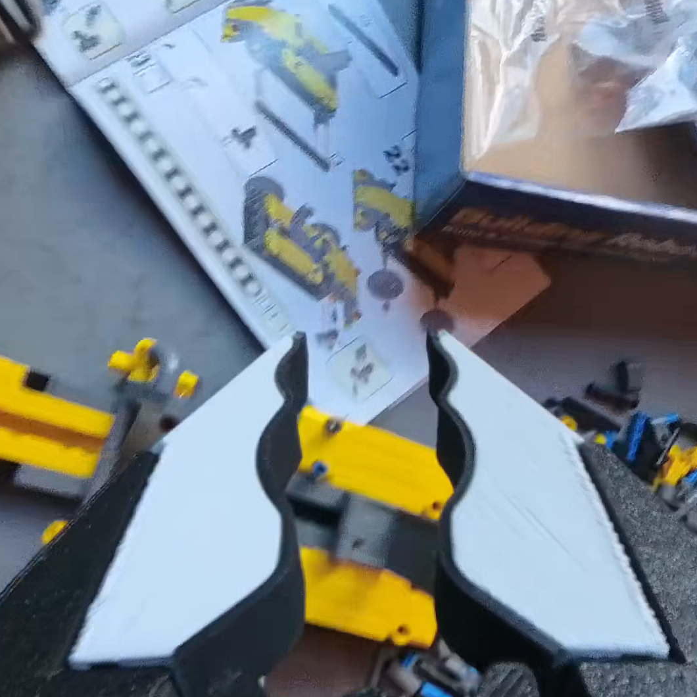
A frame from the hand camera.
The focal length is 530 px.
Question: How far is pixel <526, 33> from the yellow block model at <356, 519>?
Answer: That's roughly 9.0 inches.

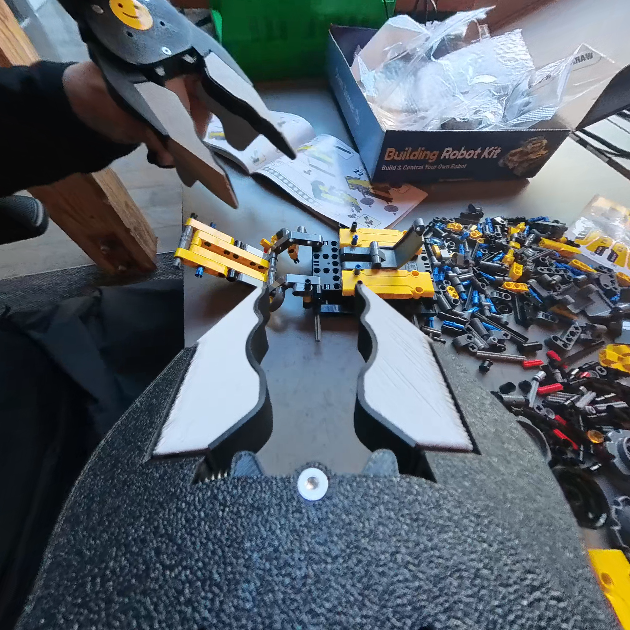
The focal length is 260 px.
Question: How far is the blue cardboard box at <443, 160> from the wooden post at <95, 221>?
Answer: That's roughly 41.2 inches.

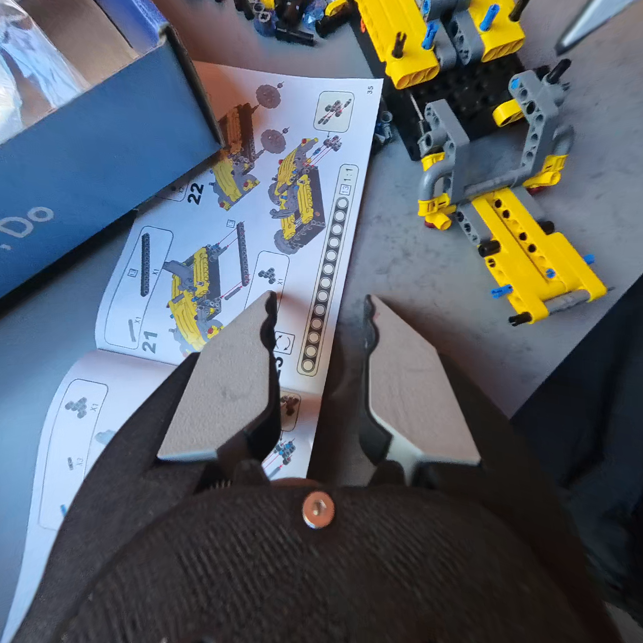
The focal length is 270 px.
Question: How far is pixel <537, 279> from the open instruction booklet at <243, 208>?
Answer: That's roughly 6.5 inches.

